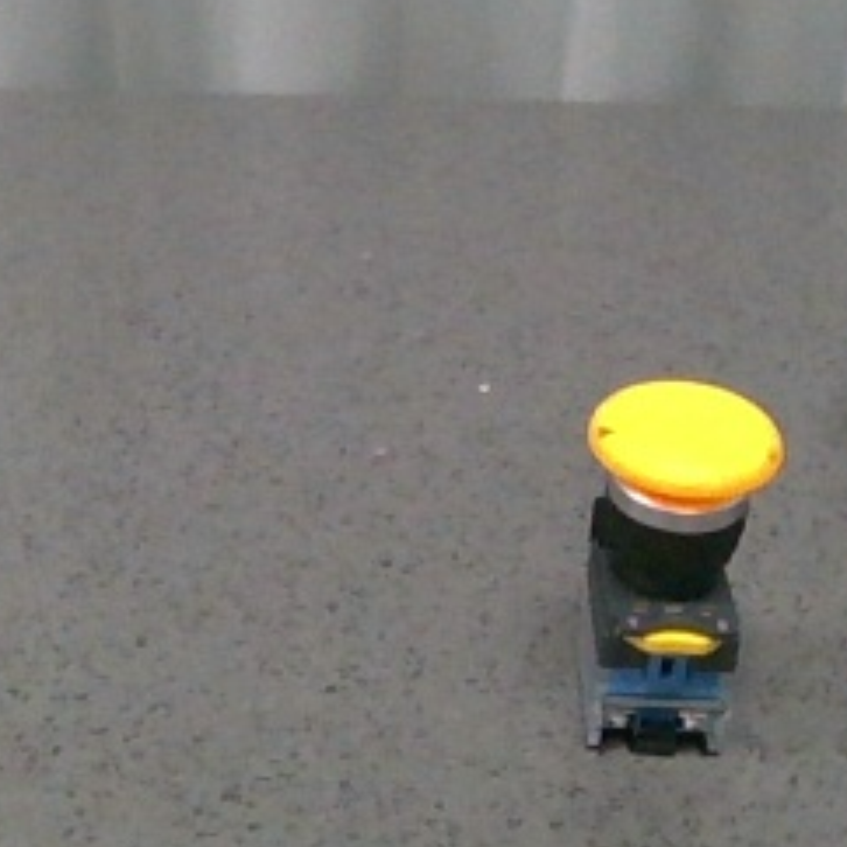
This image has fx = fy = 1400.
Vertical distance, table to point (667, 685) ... 2.2 cm
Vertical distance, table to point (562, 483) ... 0.0 cm
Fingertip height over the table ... 15.0 cm
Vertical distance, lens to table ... 21.9 cm
